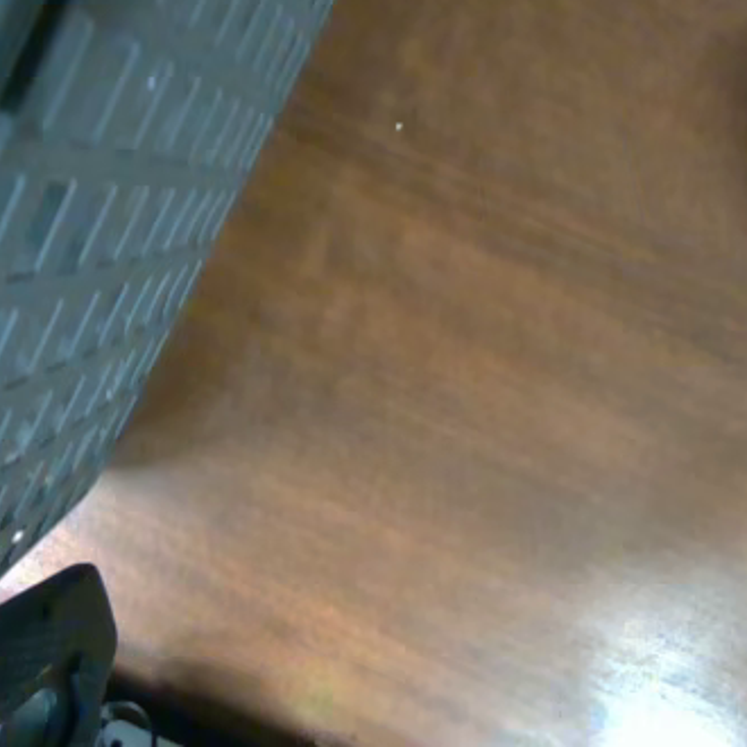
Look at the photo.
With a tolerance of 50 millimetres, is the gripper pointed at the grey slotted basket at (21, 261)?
No

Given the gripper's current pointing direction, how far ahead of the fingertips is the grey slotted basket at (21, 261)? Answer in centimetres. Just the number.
9.3

